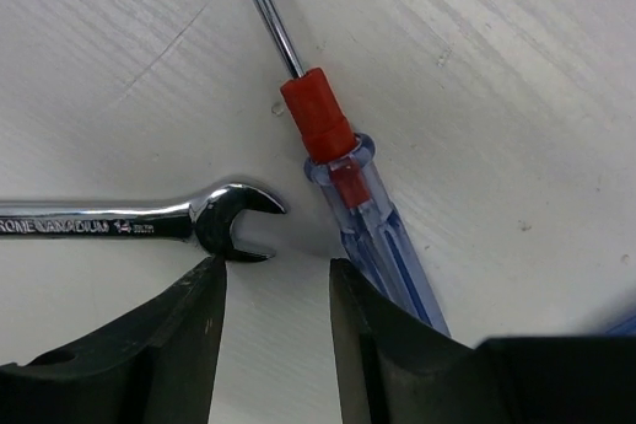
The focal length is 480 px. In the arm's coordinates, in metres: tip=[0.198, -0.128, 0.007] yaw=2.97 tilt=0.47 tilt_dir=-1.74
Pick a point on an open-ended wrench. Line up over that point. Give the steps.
Open-ended wrench: at (201, 218)
Where the gripper would land: (276, 255)
Gap right in the picture: about -0.023 m
Gap up in the picture: about 0.015 m
Picture right, in the arm's axes = (cos(yaw), sin(yaw)) = (cos(2.97), sin(2.97)) = (-0.985, 0.171)
Picture up, in the arm's axes = (-sin(yaw), cos(yaw)) = (-0.171, -0.985)
Move = gap right * picture right + gap up * picture up = -0.023 * (-0.985, 0.171) + 0.015 * (-0.171, -0.985) = (0.020, -0.019) m
Target = tip + move = (0.198, -0.128) + (0.020, -0.019) = (0.218, -0.147) m
Length of the move = sqrt(0.020^2 + (-0.019)^2) = 0.028 m
Already lined up (within 0.02 m)? 0.028 >= 0.02, so no
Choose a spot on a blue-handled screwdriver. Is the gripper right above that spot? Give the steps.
Blue-handled screwdriver: at (377, 242)
Where the gripper would land: (276, 255)
Gap right in the picture: about 0.031 m
Gap up in the picture: about 0.008 m
Picture right, in the arm's axes = (cos(yaw), sin(yaw)) = (cos(2.97), sin(2.97)) = (-0.985, 0.171)
Picture up, in the arm's axes = (-sin(yaw), cos(yaw)) = (-0.171, -0.985)
Move = gap right * picture right + gap up * picture up = 0.031 * (-0.985, 0.171) + 0.008 * (-0.171, -0.985) = (-0.032, -0.003) m
Target = tip + move = (0.198, -0.128) + (-0.032, -0.003) = (0.166, -0.131) m
Length of the move = sqrt((-0.032)^2 + (-0.003)^2) = 0.032 m
Lined up (within 0.02 m)? 0.032 >= 0.02, so no
